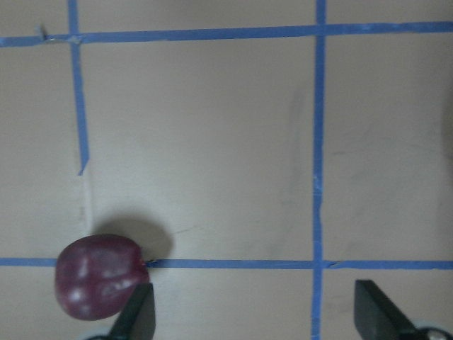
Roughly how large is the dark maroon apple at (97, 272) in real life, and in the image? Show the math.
Real size ~ 7.7 cm
Endpoints: (86, 237), (112, 314)
Apparent size = sqrt((112 - 86)**2 + (314 - 237)**2) = 81 px
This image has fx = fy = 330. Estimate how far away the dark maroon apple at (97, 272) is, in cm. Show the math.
Depth = focal length * real size / apparent size = 330 * 7.7 / 81 = 31.4 cm
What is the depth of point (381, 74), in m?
0.315
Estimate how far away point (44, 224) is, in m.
0.361
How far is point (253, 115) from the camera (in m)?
0.328
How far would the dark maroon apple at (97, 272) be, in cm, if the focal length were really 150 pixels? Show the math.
Depth = focal length * real size / apparent size = 150 * 7.7 / 81 = 14.3 cm
